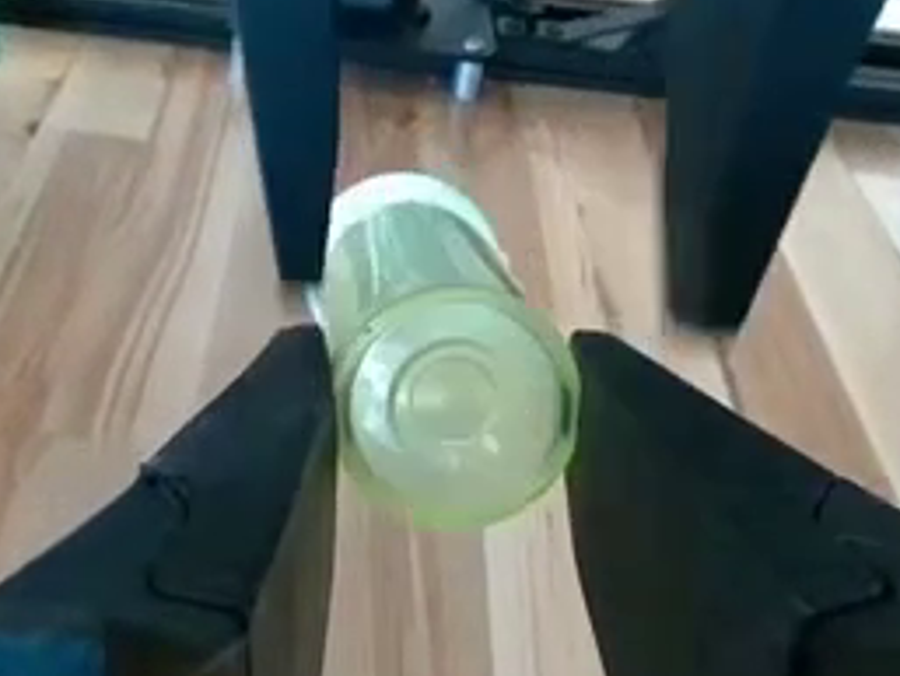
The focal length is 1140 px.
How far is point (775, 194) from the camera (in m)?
0.118
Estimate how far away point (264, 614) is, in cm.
6.0
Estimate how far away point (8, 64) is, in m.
0.522
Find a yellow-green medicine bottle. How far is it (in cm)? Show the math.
Position in the image: (442, 376)
Edge pixels: (335, 368), (560, 329)
Apparent size = √((560 − 335)² + (368 − 329)²) = 228 px
Real size ≈ 2.1 cm
Distance from the camera = focal length × real size ÷ apparent size = 1140 × 2.1 ÷ 228 = 10.5 cm
